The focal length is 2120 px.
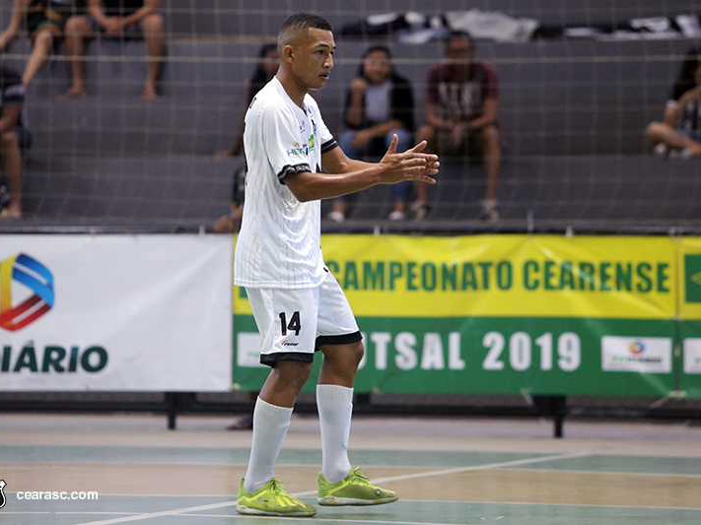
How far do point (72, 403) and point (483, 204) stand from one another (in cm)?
617

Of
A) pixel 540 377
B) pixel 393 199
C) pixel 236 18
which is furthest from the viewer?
pixel 236 18

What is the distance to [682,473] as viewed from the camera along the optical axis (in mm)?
12466

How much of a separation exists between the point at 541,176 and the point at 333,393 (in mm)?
13823

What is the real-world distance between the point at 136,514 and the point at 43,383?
299 inches

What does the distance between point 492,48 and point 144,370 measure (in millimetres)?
10426

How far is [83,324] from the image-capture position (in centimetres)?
1655

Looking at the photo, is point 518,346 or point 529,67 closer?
point 518,346

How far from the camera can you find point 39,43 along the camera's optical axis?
24662 millimetres

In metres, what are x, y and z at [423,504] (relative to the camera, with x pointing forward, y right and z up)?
(9.90, 0.34, -1.13)

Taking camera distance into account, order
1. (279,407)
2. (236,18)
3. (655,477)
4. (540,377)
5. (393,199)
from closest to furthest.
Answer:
(279,407), (655,477), (540,377), (393,199), (236,18)

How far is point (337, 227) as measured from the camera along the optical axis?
658 inches

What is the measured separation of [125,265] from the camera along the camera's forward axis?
54.7ft

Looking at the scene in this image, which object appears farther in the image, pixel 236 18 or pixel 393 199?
pixel 236 18

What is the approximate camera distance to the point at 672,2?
26.7m

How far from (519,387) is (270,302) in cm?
691

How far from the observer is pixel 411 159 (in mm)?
8906

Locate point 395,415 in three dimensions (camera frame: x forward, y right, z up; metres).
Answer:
(16.86, 0.36, -1.21)

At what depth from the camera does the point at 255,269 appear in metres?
9.49

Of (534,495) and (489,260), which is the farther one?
(489,260)

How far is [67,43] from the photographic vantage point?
992 inches

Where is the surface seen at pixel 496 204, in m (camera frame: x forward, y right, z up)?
(22.34, 1.54, 0.61)

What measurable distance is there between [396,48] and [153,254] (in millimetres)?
9746
